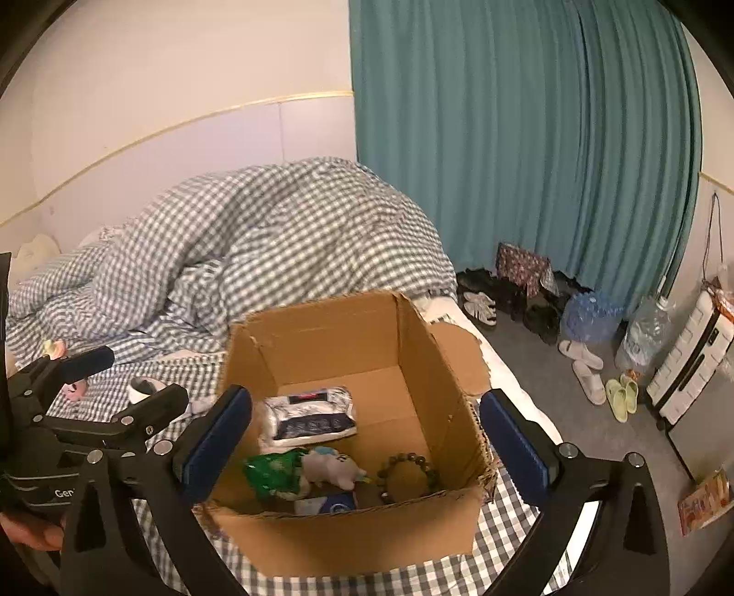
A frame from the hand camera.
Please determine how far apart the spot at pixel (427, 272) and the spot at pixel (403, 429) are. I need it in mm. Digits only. 306
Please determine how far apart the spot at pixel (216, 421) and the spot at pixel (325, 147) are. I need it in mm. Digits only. 1314
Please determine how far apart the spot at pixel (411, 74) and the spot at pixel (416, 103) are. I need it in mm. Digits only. 163
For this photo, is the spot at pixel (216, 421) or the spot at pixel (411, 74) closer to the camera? spot at pixel (216, 421)
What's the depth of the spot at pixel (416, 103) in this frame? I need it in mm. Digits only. 1117
